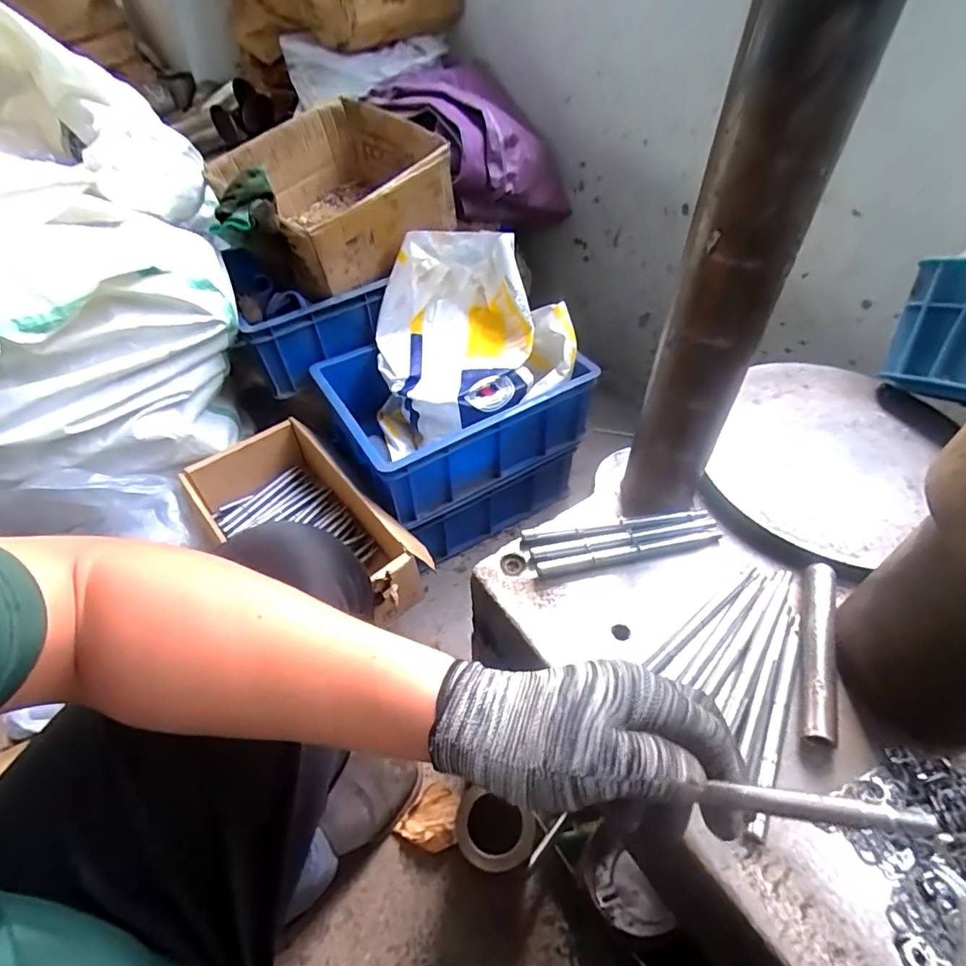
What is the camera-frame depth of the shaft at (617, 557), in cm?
45.5
